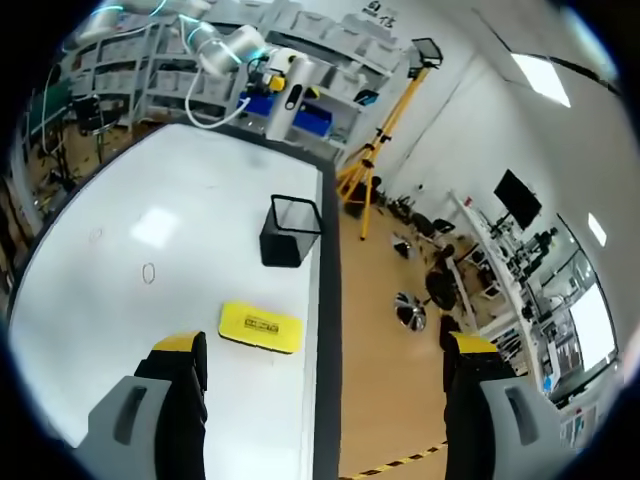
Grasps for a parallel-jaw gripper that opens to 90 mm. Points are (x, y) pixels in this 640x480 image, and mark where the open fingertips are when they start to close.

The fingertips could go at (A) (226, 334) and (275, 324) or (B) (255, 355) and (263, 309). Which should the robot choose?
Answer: B

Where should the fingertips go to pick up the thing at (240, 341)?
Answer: [[253, 356], [267, 309]]

